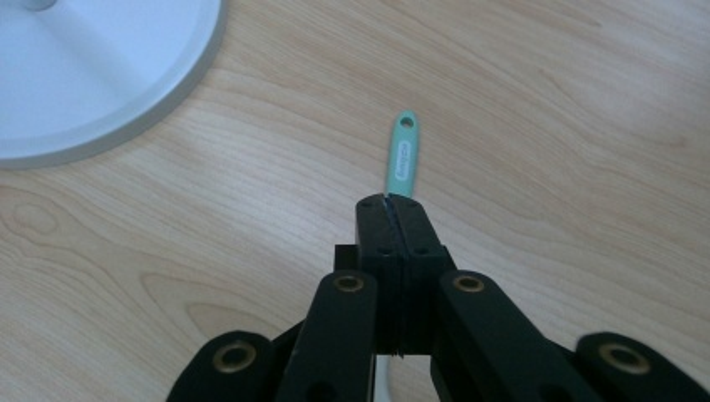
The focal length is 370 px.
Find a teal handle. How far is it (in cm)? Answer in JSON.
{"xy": [406, 131], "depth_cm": 20.7}
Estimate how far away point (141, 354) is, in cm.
17.0
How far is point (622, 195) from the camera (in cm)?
20.9
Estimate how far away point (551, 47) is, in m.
0.237
